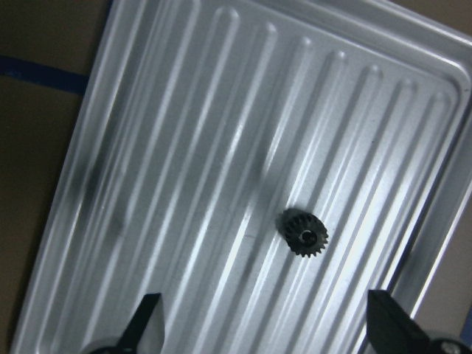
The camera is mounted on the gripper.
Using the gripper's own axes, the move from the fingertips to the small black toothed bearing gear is 1.0 inches to the right, 1.0 inches up and 1.0 inches forward.
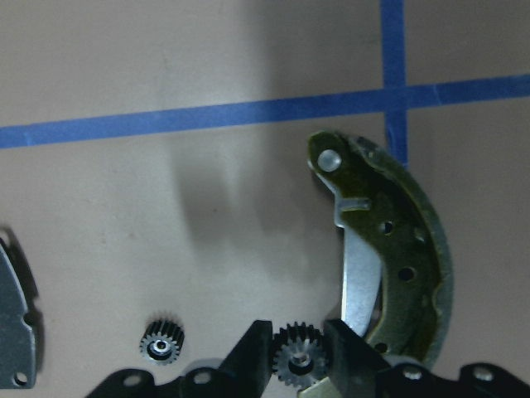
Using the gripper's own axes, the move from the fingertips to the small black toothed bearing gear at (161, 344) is 2.8 inches to the left, 1.0 inches down and 1.7 inches forward.
